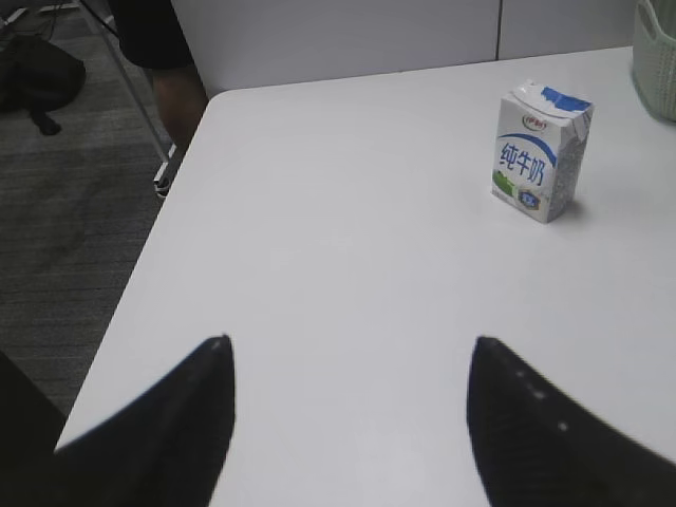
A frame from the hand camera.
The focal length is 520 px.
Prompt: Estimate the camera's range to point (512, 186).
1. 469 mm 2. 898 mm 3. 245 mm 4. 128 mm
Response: 1

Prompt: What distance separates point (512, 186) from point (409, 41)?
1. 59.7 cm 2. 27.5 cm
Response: 2

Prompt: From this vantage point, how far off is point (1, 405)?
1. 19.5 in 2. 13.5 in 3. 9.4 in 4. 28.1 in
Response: 1

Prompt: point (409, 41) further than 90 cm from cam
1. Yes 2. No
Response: 2

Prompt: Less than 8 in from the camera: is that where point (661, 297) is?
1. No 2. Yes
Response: 1

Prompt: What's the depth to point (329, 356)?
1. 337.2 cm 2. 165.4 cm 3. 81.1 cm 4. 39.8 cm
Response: 4

